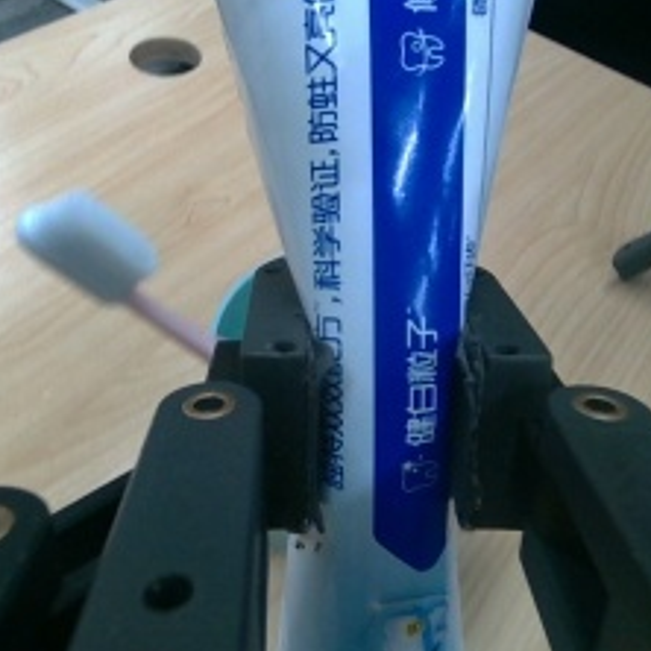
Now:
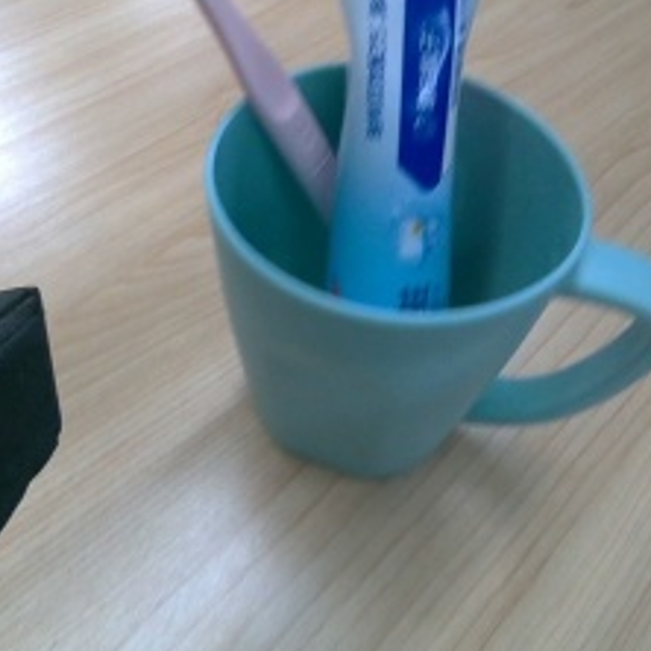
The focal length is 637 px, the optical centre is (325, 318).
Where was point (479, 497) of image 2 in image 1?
hidden
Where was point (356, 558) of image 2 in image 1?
hidden
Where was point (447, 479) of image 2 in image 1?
hidden
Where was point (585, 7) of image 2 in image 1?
hidden
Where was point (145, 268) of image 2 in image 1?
[139, 368]
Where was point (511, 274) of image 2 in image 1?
hidden
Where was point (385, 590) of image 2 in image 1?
hidden
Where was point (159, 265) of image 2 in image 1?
[152, 364]
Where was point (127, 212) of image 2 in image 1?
[118, 316]
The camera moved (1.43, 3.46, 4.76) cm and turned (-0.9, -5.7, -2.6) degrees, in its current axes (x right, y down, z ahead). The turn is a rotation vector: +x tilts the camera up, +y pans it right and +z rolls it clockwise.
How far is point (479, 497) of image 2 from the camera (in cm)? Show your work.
Match in image 1: hidden, so can't triangulate
Estimated depth ≈ 20.6 cm
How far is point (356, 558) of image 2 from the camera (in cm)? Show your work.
Match in image 1: hidden, so can't triangulate
Estimated depth ≈ 19.2 cm
